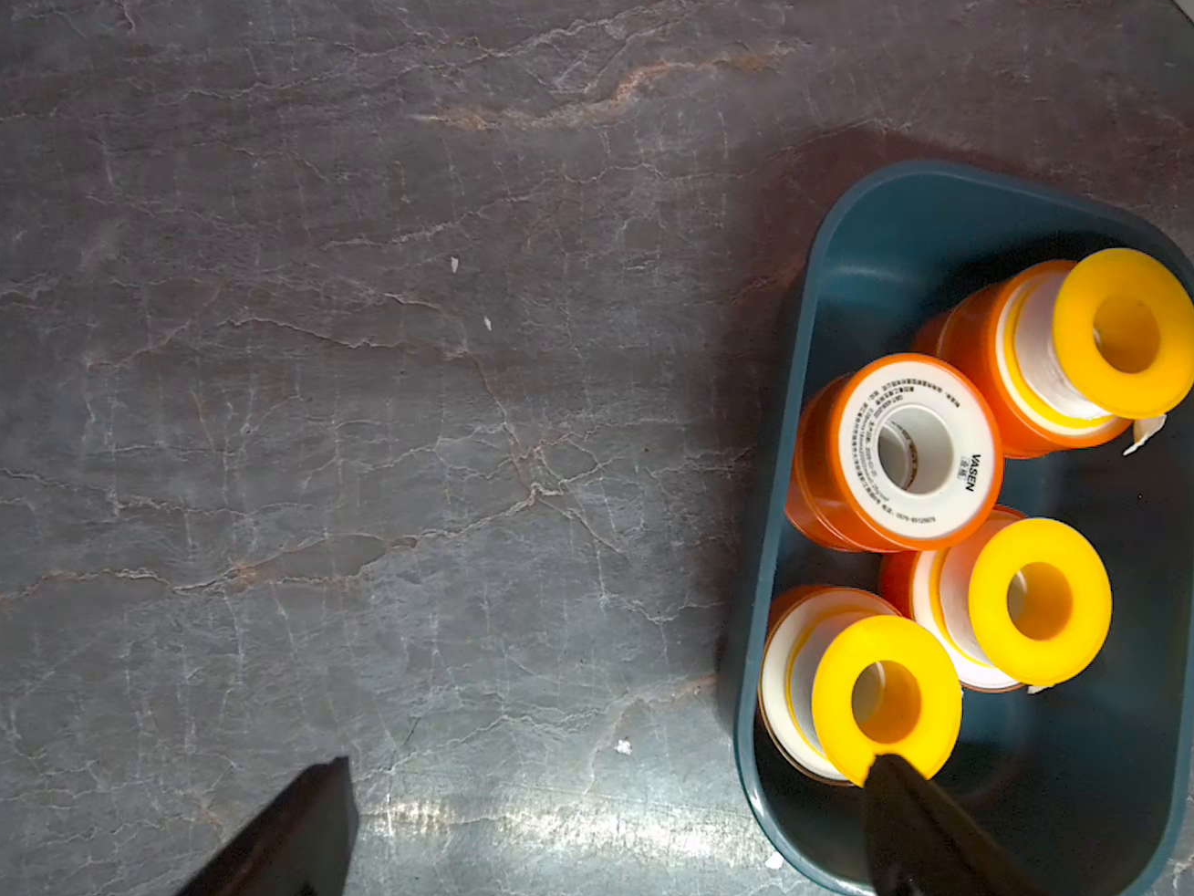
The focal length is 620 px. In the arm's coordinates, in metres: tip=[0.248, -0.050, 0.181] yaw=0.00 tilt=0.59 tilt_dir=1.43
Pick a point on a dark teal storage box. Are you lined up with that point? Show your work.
Dark teal storage box: pixel (1064, 770)
Going straight down, the gripper lands at: (566, 615)
Error right in the image ≈ 0.203 m
Error up in the image ≈ -0.058 m
Image right, in the arm's axes = (cos(yaw), sin(yaw)) = (cos(0.00), sin(0.00)) = (1.000, 0.000)
Image up, in the arm's axes = (-sin(yaw), cos(yaw)) = (0.000, 1.000)
Move = error right · image right + error up · image up = 0.203 · (1.000, 0.000) + (-0.058) · (0.000, 1.000) = (0.203, -0.058) m
Target = tip + move = (0.248, -0.050) + (0.203, -0.058) = (0.451, -0.108) m
Distance to move = √(0.203² + (-0.058)²) = 0.211 m
Lined up (within 0.02 m)? 0.211 ≥ 0.02, so no
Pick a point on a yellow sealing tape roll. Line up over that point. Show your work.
Yellow sealing tape roll: pixel (1040, 579)
Going straight down, the gripper lands at: (566, 615)
Error right in the image ≈ 0.183 m
Error up in the image ≈ 0.016 m
Image right, in the arm's axes = (cos(yaw), sin(yaw)) = (cos(0.00), sin(0.00)) = (1.000, 0.000)
Image up, in the arm's axes = (-sin(yaw), cos(yaw)) = (0.000, 1.000)
Move = error right · image right + error up · image up = 0.183 · (1.000, 0.000) + 0.016 · (0.000, 1.000) = (0.183, 0.016) m
Target = tip + move = (0.248, -0.050) + (0.183, 0.016) = (0.431, -0.034) m
Distance to move = √(0.183² + 0.016²) = 0.184 m
Lined up before the move (within 0.02 m)? 0.184 ≥ 0.02, so no
